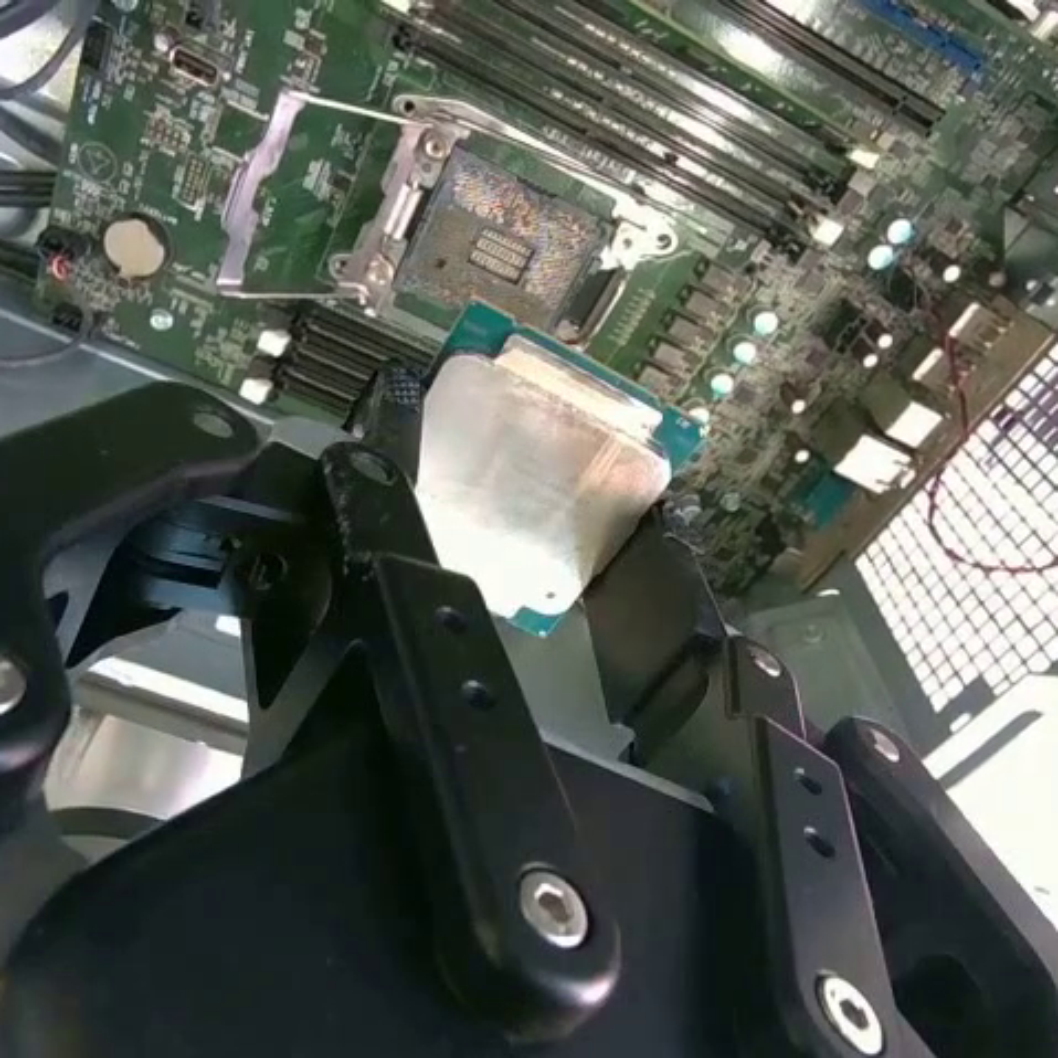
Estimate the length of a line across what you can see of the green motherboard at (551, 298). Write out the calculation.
True size ≈ 33.4 cm
Edges: (43, 298), (1012, 298)
Size in pixels = 1012 - 43 = 969 px
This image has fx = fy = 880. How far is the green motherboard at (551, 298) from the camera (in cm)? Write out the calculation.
Distance from the camera = focal length * true size / size in pixels = 880 * 33.4 / 969 = 30.3 cm
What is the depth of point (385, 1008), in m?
0.06
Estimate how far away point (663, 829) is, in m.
0.08
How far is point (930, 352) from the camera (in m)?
0.30
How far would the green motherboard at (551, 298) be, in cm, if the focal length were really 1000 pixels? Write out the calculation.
Distance from the camera = focal length * true size / size in pixels = 1000 * 33.4 / 969 = 34.5 cm
